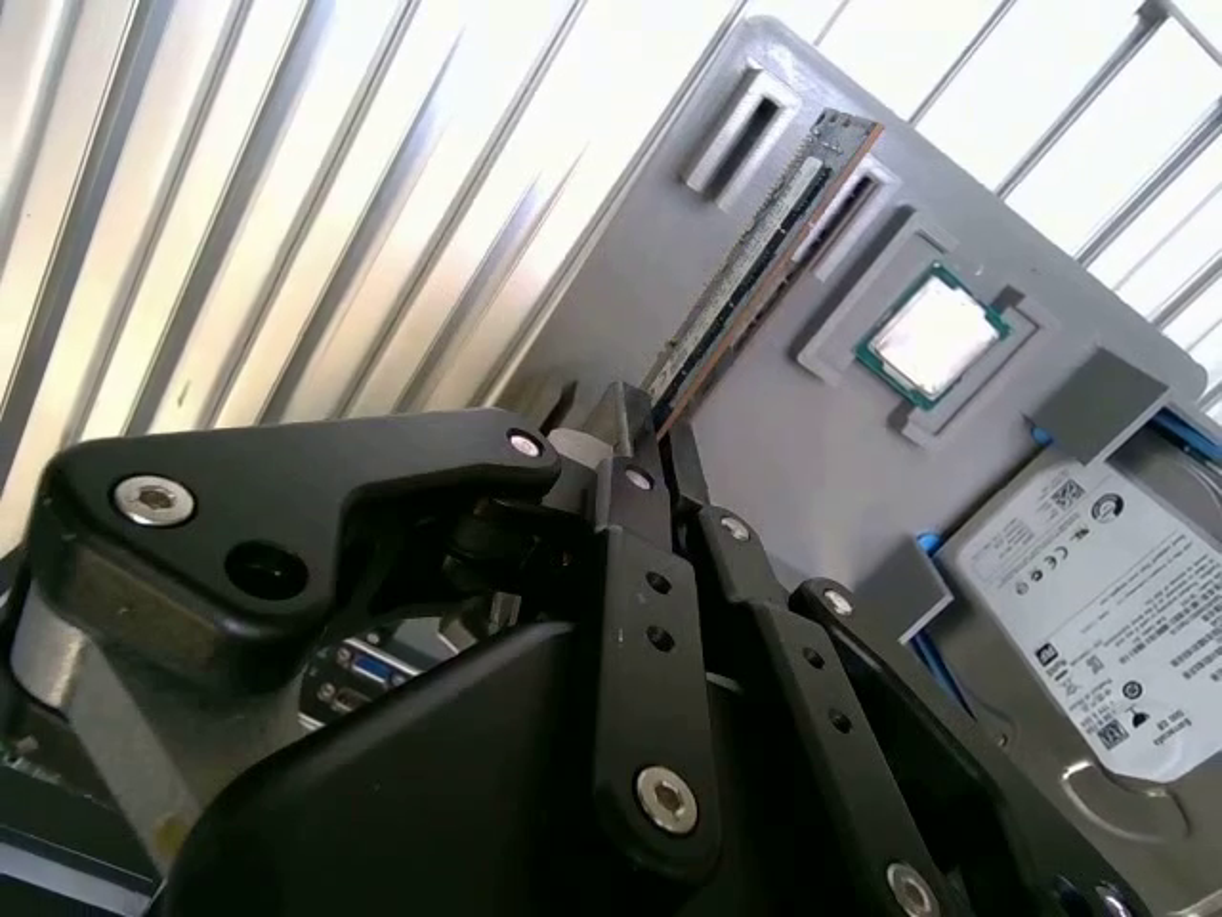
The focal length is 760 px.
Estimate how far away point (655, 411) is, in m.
0.151
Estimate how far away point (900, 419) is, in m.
0.269
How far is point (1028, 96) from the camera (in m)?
0.226
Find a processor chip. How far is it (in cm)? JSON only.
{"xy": [936, 333], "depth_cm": 24.2}
